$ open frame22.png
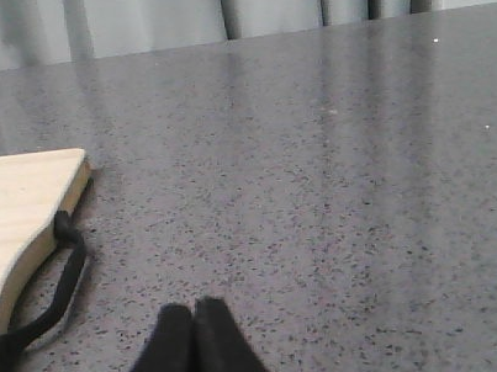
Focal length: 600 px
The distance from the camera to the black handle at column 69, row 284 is 26.3 cm.
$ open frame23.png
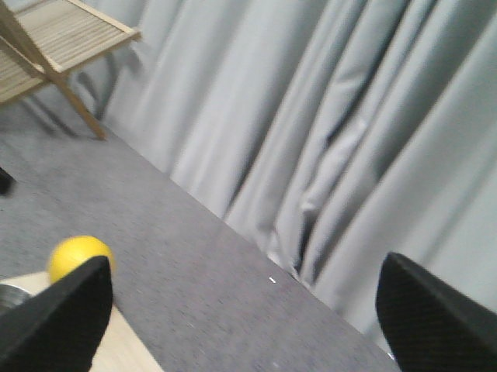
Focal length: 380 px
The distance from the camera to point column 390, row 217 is 57.3 cm.
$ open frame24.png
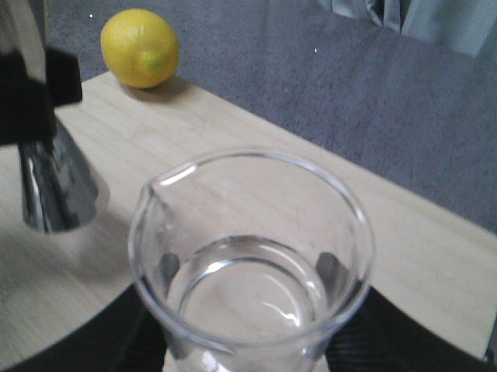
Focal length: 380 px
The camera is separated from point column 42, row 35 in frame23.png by 89.7 cm.
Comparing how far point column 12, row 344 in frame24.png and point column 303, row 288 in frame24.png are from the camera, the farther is point column 12, row 344 in frame24.png.
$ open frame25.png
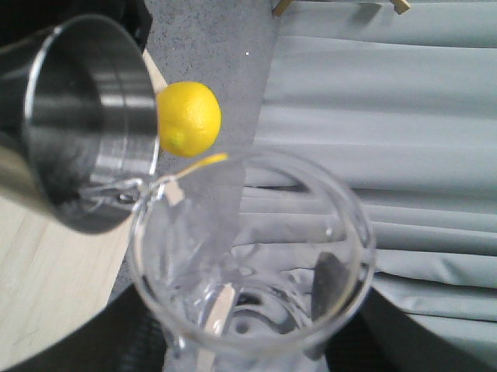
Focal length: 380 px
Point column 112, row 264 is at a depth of 33.1 cm.
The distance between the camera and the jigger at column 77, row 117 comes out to 9.1 cm.
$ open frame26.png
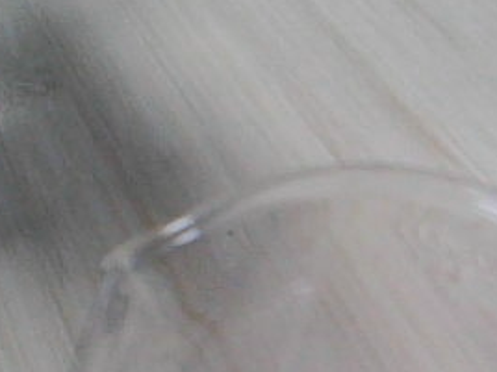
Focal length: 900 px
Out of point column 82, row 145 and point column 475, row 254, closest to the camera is point column 475, row 254.
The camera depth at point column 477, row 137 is 18.3 cm.
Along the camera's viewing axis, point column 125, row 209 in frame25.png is 9.5 cm out.
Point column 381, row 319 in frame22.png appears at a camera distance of 24.0 cm.
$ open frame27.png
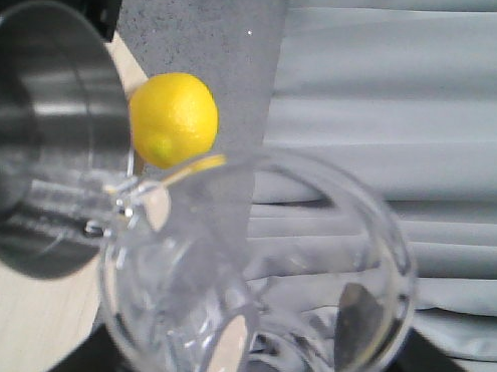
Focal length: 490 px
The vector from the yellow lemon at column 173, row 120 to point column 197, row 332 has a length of 22.9 cm.
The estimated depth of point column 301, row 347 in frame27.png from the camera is 12.3 cm.
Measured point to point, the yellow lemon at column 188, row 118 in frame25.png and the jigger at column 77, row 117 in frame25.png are 23.8 cm apart.
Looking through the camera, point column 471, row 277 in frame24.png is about 23.1 cm away.
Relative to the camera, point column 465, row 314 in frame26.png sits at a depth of 10.9 cm.
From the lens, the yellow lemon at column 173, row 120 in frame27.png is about 32.9 cm away.
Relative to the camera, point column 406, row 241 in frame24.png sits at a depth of 24.9 cm.
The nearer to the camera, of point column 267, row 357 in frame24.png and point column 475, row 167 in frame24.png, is point column 267, row 357 in frame24.png.
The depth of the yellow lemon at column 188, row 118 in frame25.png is 32.6 cm.
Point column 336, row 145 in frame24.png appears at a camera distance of 35.0 cm.
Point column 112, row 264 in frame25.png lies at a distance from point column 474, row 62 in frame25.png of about 70.7 cm.
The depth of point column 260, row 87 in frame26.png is 20.7 cm.
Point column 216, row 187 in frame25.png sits 10.9 cm from the camera.
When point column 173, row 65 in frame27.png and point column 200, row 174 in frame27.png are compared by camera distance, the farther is point column 173, row 65 in frame27.png.
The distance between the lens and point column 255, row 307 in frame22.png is 25.2 cm.
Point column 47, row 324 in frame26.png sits 16.7 cm from the camera.
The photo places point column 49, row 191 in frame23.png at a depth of 62.7 cm.
